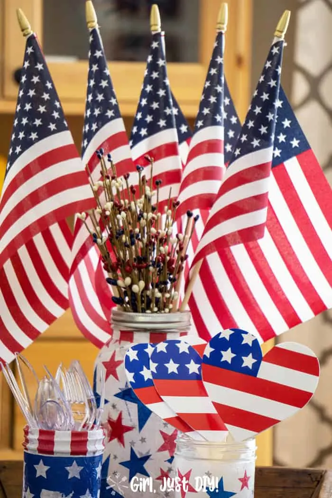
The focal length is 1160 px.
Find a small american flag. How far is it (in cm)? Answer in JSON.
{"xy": [119, 147], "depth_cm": 110.6}
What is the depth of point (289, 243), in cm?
112.3
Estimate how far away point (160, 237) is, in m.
0.946
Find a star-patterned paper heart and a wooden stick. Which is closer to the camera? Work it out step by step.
Star-patterned paper heart: pixel (257, 381), depth ≈ 84.7 cm
Wooden stick: pixel (190, 285), depth ≈ 101.6 cm
Compare the depths: 84.7 < 101.6
Closer to the camera: star-patterned paper heart
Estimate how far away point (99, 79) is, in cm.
112.5
